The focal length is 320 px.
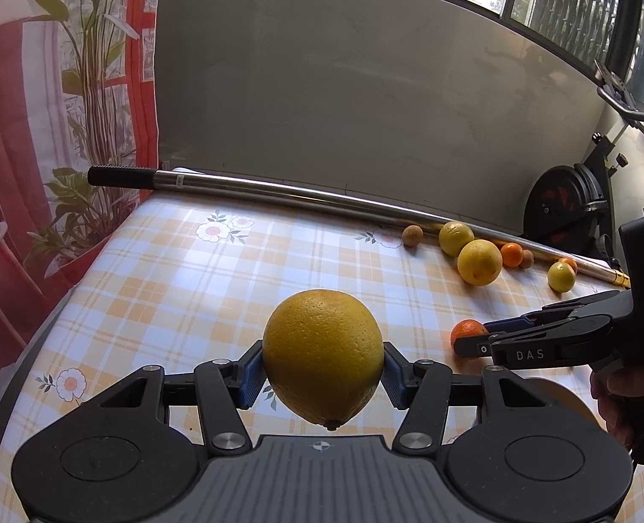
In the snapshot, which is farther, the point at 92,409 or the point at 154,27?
the point at 154,27

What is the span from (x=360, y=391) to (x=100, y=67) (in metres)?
0.753

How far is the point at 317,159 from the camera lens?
1.396m

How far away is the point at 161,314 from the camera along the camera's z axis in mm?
255

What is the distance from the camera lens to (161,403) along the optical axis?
7.6cm

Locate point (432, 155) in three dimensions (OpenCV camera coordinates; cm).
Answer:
(50.2, -48.8, 133.6)

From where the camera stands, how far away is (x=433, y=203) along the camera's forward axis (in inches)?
58.94

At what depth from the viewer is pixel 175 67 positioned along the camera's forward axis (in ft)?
3.619

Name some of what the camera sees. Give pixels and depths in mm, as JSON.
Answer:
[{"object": "checked tablecloth", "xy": [166, 282], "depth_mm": 282}, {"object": "exercise bike", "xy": [570, 206], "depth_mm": 1007}, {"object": "large yellow lemon", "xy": [322, 359], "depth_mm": 107}]

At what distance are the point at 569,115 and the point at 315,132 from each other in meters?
1.277

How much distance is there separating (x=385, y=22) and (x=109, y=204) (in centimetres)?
115.3

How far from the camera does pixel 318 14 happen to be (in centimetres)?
96.7

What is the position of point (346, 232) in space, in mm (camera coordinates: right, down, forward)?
(31, -37, 394)

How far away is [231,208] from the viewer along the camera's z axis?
39.1 centimetres

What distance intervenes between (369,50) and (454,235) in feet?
3.476

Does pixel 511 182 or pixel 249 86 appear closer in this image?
pixel 249 86

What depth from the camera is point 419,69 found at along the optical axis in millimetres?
1086

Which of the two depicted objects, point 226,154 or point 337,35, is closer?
point 337,35
